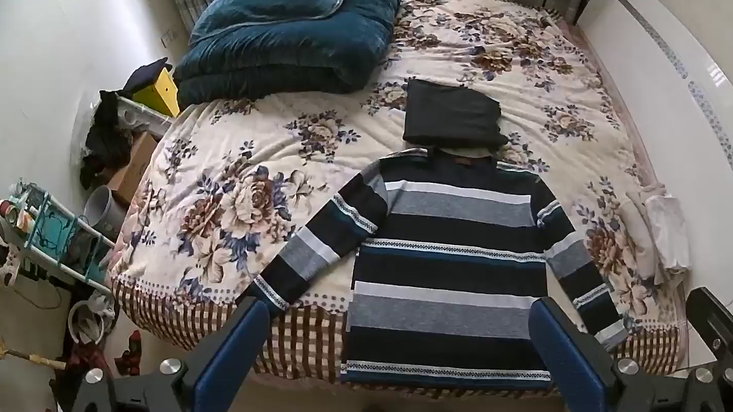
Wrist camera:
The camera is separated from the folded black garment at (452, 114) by 99.8 cm.
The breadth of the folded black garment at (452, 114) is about 31.5 cm.
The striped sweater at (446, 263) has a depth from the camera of 79.6 cm.
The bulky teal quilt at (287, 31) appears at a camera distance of 93.0 cm.
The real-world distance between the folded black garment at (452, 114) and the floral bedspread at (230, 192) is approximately 75.4 cm.
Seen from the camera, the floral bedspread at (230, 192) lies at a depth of 88.6 cm.
